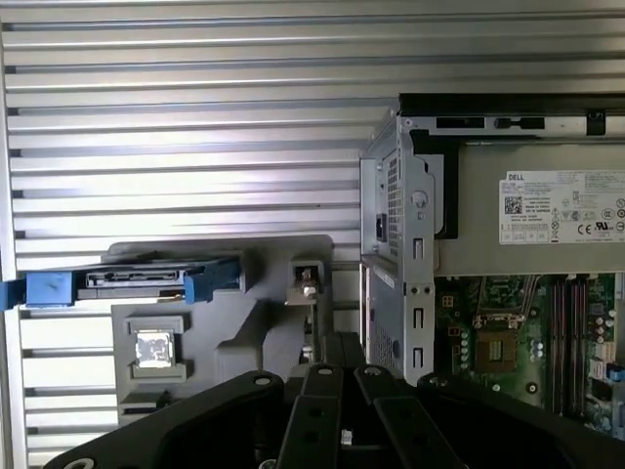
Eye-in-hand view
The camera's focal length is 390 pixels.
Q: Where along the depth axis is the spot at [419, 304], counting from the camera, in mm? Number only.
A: 210
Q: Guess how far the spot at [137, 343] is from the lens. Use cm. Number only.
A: 36.3
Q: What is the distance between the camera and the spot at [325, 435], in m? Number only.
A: 0.079
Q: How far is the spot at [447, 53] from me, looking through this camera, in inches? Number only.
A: 14.5
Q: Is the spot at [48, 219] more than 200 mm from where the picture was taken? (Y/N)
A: Y
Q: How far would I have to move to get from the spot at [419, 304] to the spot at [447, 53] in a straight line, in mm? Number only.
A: 276
